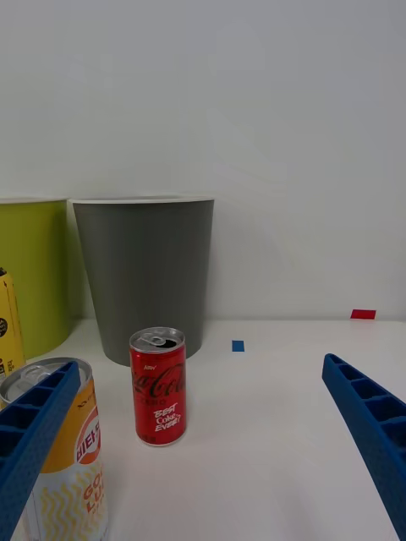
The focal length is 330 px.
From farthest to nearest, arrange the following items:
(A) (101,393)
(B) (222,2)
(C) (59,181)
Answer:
(C) (59,181) → (B) (222,2) → (A) (101,393)

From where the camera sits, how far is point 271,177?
1.839 ft

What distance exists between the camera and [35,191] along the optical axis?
1.886ft

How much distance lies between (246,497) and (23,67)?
25.47 inches

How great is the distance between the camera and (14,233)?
421mm

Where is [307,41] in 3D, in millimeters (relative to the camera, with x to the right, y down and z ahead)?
(161, -349, 499)

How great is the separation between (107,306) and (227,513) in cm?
28.2

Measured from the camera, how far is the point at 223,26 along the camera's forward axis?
1.627 feet

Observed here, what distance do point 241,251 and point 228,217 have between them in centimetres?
6.5

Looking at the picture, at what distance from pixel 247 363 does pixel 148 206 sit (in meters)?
0.260

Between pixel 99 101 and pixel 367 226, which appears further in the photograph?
pixel 367 226

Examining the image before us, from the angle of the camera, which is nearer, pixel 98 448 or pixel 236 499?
pixel 98 448

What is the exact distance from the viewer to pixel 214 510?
25.8 centimetres

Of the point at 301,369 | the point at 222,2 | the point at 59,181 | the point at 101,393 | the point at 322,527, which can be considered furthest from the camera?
the point at 59,181

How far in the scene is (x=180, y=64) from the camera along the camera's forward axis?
20.21 inches

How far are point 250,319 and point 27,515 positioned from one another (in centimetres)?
48.0

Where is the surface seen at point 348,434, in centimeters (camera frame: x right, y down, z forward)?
(15.1, 16.8, 33.7)

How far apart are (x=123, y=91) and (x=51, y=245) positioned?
0.272m

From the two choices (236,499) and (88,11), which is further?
(88,11)

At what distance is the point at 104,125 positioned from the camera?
0.542m

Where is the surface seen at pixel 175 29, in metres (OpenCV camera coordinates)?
(-0.040, -0.369, 0.499)

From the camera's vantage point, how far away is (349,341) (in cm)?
54.1

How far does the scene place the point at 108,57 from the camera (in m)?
0.513
